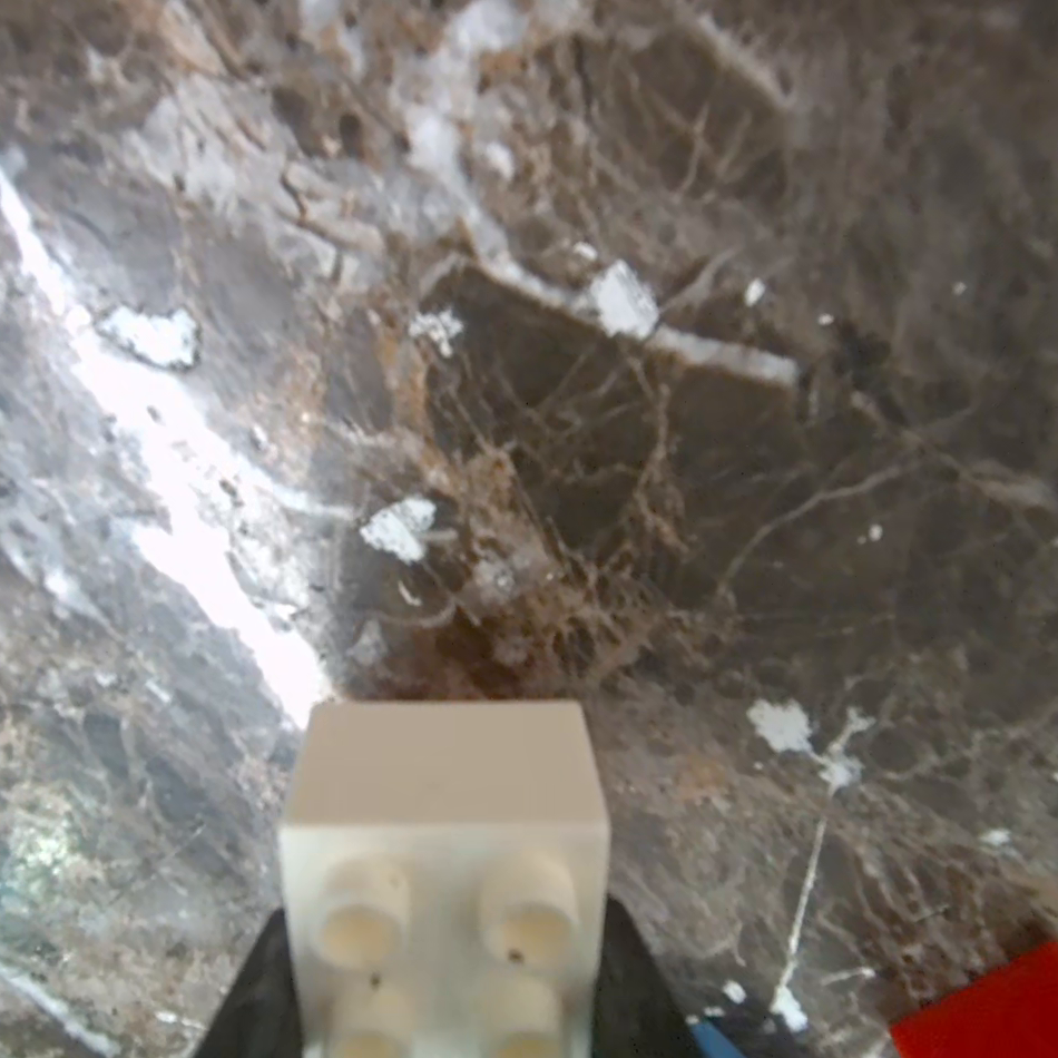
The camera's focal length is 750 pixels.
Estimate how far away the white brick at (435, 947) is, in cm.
7.6
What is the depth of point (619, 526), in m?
0.102
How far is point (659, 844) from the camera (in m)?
0.120
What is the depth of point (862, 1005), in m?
0.131
